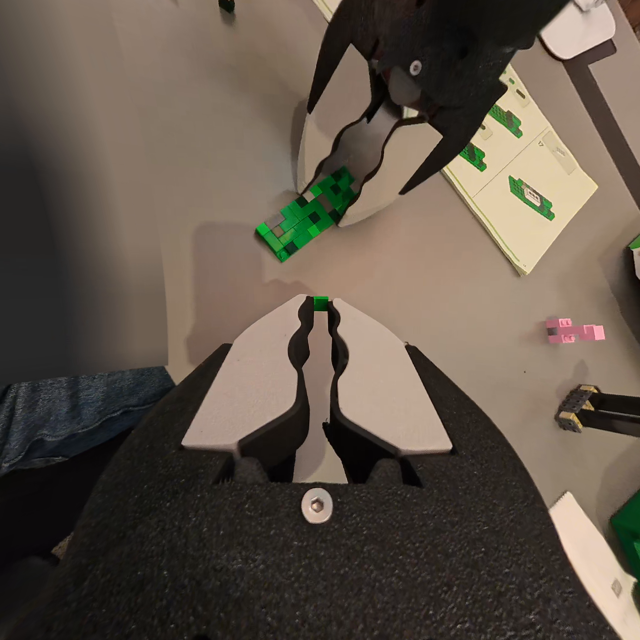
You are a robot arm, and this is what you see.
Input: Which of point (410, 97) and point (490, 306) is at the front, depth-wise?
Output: point (410, 97)
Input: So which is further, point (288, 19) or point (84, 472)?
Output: point (84, 472)
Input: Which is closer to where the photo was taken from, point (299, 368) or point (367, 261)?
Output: point (299, 368)
